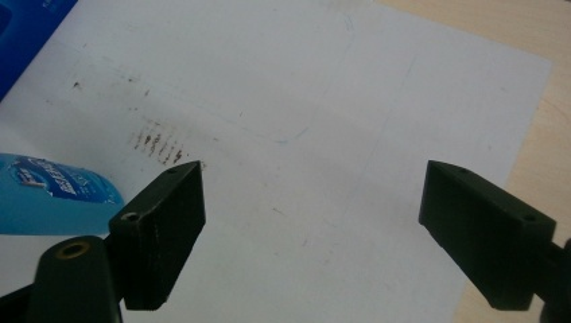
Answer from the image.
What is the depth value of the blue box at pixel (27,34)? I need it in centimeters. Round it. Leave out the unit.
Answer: 37
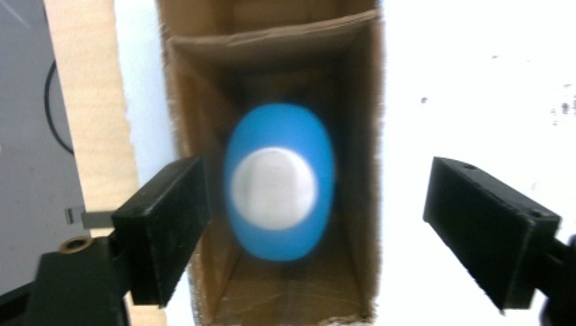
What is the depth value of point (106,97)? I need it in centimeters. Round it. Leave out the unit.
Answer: 33
